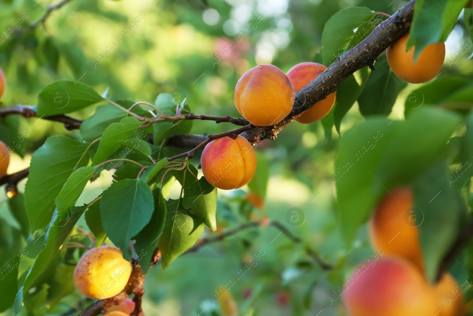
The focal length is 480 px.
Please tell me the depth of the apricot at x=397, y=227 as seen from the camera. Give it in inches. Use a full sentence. The z-distance from the camera to the apricot at x=397, y=227 is 10.1 inches.
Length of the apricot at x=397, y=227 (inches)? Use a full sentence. The longest measurement of the apricot at x=397, y=227 is around 1.8 inches.
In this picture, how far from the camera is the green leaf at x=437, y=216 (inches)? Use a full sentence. The picture puts the green leaf at x=437, y=216 at a depth of 9.6 inches.
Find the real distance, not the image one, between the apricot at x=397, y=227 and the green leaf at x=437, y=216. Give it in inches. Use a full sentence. From the apricot at x=397, y=227 to the green leaf at x=437, y=216 it is 0.9 inches.
